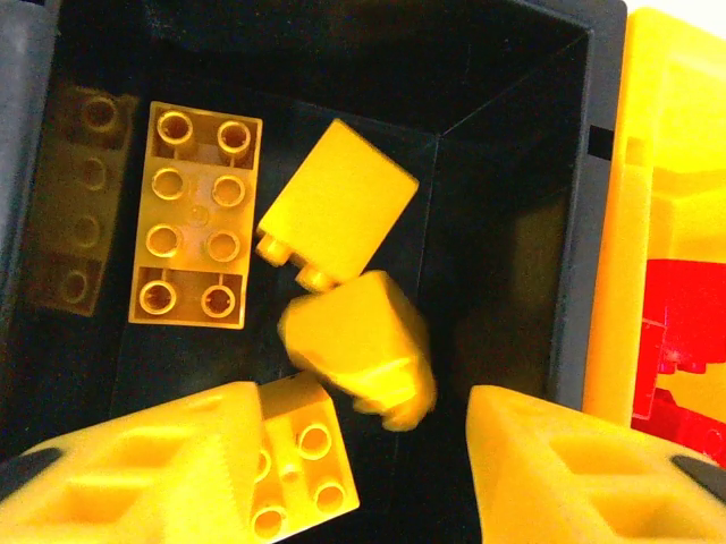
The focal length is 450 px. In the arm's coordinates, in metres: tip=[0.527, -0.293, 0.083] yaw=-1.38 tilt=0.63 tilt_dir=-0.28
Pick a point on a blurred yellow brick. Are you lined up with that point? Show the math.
Blurred yellow brick: pixel (357, 351)
Spot straight below the gripper: (331, 379)
Offset right in the image ≈ 0.008 m
Offset up in the image ≈ 0.008 m
Image right, in the arm's axes = (cos(yaw), sin(yaw)) = (cos(-1.38), sin(-1.38)) = (0.190, -0.982)
Image up, in the arm's axes = (-sin(yaw), cos(yaw)) = (0.982, 0.190)
Move = offset right × image right + offset up × image up = 0.008 × (0.190, -0.982) + 0.008 × (0.982, 0.190) = (0.009, -0.006) m
New position = tip + move = (0.527, -0.293) + (0.009, -0.006) = (0.536, -0.299) m
Length of the move = √(0.009² + (-0.006)²) = 0.011 m
Lined up (within 0.02 m)? 0.011 < 0.02, so yes
